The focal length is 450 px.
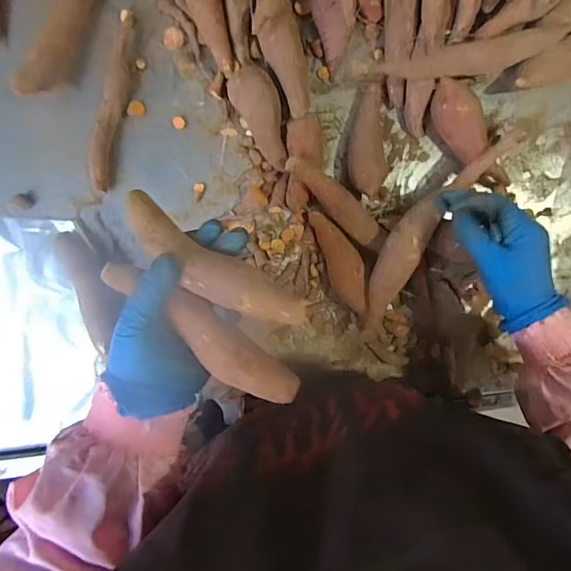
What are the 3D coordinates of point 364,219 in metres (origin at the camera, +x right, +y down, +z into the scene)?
(0.087, -0.072, 0.468)

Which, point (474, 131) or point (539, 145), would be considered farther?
point (539, 145)

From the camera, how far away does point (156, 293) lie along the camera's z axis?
30.6 cm

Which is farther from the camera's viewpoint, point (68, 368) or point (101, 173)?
point (68, 368)

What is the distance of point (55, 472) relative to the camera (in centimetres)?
29.5

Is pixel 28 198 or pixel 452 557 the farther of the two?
pixel 28 198

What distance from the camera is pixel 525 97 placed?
0.47m

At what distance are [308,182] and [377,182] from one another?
73 millimetres

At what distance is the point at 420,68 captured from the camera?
0.44 metres

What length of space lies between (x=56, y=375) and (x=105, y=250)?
0.14 m

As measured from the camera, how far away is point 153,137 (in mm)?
467

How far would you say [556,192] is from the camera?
1.597 ft

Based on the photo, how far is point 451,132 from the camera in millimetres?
450

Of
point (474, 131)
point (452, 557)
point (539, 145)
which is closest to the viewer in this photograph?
point (452, 557)

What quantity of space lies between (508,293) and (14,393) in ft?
1.62

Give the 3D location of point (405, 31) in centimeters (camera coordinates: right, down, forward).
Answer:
(12.5, -26.4, 43.7)

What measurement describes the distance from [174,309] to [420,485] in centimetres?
19.2

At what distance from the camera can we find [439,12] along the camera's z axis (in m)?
0.41

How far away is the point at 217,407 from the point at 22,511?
0.21m

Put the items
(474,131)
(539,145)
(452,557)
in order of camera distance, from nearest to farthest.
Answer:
1. (452,557)
2. (474,131)
3. (539,145)

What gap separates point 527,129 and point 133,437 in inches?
19.70

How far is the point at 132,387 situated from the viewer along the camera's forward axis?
12.27 inches

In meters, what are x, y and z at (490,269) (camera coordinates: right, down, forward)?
(0.175, -0.014, 0.360)
